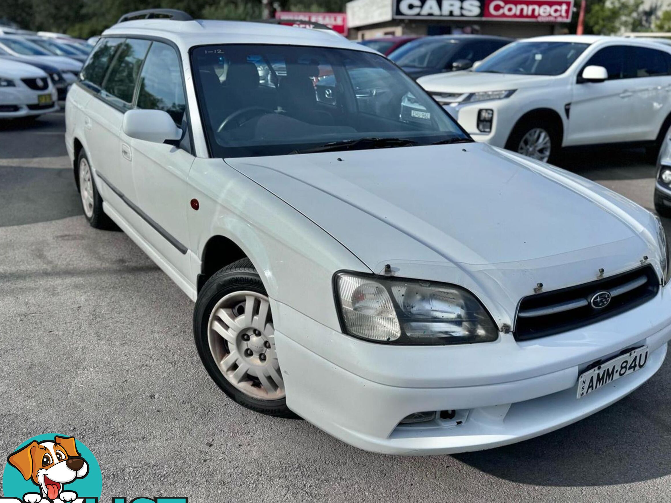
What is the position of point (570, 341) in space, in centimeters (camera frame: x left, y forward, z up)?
(-82, 220, -31)

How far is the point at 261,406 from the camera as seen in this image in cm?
264

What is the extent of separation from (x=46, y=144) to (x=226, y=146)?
6862 millimetres

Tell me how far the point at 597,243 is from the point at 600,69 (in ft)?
17.0

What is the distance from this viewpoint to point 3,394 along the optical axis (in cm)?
283

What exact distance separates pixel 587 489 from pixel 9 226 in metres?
4.67

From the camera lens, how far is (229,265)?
2671 millimetres

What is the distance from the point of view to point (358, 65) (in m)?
3.77

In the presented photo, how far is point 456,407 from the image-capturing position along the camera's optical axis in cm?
206

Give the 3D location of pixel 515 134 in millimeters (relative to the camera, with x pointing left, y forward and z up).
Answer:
(-1984, 6940, 1296)

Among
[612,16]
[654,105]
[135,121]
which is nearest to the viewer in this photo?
[135,121]

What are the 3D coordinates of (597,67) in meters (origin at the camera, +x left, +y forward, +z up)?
(-2.87, 6.87, 2.01)

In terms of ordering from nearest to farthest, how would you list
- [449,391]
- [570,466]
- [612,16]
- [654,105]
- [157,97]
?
[449,391], [570,466], [157,97], [654,105], [612,16]

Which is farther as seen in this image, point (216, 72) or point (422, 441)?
point (216, 72)

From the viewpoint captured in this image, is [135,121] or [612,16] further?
[612,16]

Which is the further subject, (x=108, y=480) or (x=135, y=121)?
(x=135, y=121)

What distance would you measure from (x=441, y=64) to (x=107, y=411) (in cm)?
789

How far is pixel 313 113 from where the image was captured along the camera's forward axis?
335 centimetres

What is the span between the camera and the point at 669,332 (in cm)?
257

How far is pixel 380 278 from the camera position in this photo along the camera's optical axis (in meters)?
2.10

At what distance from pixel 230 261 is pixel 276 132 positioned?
0.69 meters

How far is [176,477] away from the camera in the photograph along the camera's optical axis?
2.38m

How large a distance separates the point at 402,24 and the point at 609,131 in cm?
2844
